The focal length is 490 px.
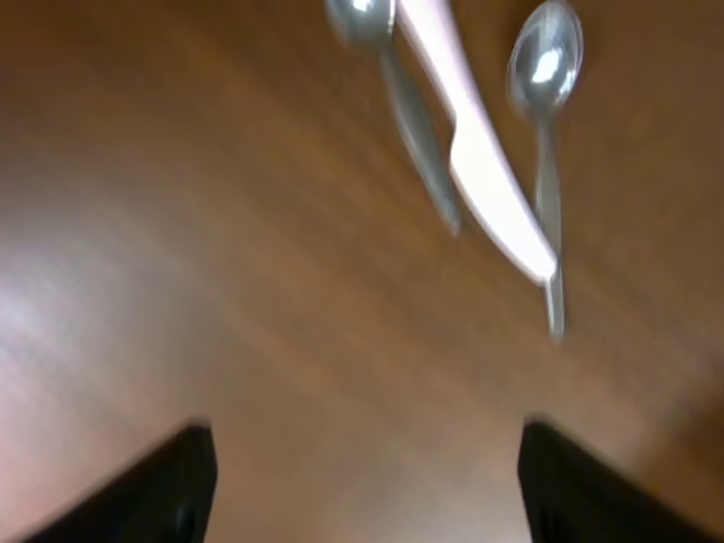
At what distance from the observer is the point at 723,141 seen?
0.209 metres

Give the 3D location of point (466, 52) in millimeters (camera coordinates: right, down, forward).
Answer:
(46, -97, 216)

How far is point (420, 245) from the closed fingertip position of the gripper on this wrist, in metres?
0.146

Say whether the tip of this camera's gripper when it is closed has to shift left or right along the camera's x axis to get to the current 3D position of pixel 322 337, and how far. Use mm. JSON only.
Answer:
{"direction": "left", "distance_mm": 20}

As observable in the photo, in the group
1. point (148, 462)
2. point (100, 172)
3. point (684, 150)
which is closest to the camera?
point (148, 462)

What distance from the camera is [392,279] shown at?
23.5cm

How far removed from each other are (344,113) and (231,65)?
5.8cm

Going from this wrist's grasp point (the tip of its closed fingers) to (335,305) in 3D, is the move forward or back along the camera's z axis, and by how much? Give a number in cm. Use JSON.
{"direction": "forward", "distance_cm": 14.5}

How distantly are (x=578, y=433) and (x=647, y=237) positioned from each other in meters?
0.099

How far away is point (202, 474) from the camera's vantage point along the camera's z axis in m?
0.090

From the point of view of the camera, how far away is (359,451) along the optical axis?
0.249 metres

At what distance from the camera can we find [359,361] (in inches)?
9.55

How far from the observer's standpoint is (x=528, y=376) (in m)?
0.234

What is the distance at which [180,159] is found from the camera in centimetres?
23.8

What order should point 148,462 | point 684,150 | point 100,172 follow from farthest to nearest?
point 100,172 > point 684,150 > point 148,462

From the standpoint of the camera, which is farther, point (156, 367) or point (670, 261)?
point (156, 367)

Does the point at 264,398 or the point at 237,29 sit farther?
the point at 264,398

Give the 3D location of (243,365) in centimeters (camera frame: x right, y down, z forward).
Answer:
(-6.0, 4.8, 25.0)

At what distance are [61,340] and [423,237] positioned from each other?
197 millimetres

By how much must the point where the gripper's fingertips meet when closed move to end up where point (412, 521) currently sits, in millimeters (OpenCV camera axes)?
(25, 95, 156)

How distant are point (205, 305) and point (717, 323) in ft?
0.798

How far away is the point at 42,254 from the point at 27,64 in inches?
3.68

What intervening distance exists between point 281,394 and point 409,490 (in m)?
0.082

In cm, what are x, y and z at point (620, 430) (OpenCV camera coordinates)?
(12.5, 7.7, 23.3)

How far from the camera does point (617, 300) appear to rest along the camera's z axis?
0.224 meters

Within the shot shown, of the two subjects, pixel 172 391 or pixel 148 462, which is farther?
pixel 172 391

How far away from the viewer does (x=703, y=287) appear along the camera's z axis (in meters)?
0.219
